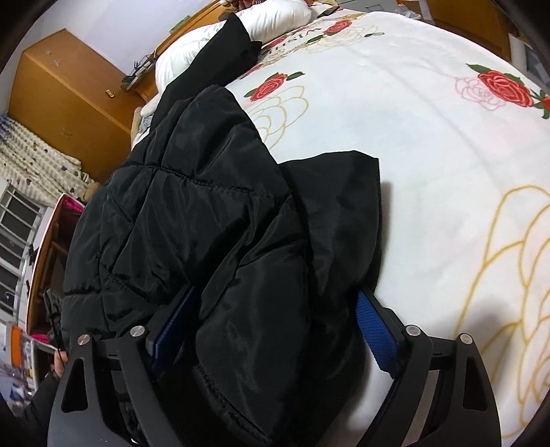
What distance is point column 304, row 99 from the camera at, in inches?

9.6

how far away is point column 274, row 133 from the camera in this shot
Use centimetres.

24.1

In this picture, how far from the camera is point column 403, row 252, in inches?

4.1

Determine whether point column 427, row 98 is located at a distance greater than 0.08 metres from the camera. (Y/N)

Y

